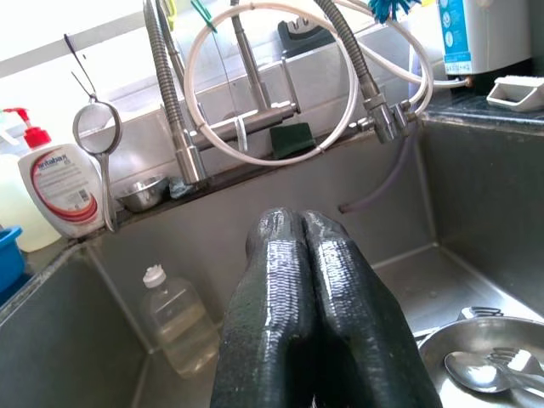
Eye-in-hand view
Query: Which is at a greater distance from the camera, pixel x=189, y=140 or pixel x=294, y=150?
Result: pixel x=294, y=150
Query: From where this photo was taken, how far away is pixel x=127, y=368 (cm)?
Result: 49.0
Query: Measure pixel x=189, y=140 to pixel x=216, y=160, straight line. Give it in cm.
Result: 21.1
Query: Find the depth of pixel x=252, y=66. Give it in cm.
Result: 47.7
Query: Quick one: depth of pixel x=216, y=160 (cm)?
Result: 53.3
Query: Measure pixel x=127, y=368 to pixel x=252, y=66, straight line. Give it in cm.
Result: 47.3
